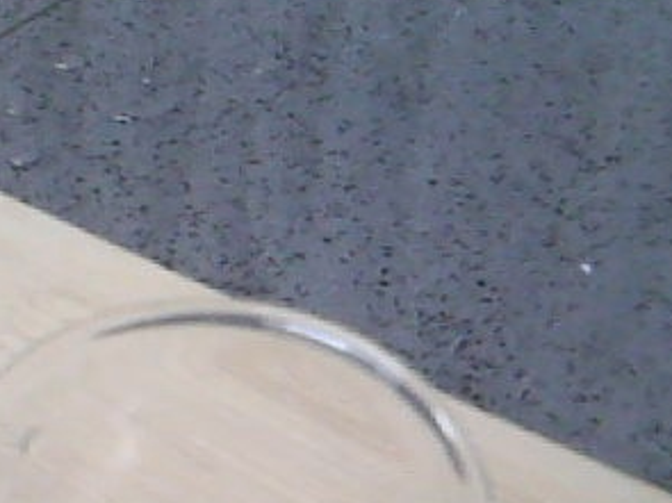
Going straight from the surface at [53, 124] to the surface at [167, 492] covers 14.0 cm.
In camera coordinates, the surface at [274, 392] has a depth of 18.5 cm.
The surface at [167, 492] has a depth from the camera of 16.6 cm.
The distance separating the surface at [497, 319] and the surface at [274, 392] is roughly 6.4 cm.
Relative to the camera, the surface at [579, 103] sits at a depth of 30.5 cm.
Relative to the camera, the surface at [497, 319] sits at a depth of 23.1 cm.
The camera is separated from the surface at [588, 340] by 22.9 cm.
Looking through the camera, the surface at [53, 124] is about 27.9 cm away.
